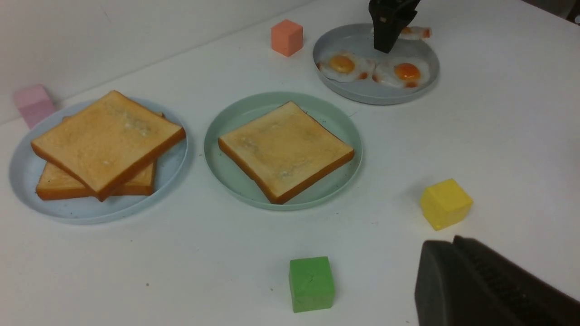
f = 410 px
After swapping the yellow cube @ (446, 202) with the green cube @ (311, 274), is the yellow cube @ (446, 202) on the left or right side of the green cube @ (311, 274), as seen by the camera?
left
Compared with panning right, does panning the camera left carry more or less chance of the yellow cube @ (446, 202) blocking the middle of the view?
less
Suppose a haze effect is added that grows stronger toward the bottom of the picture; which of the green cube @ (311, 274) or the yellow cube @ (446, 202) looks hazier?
the green cube
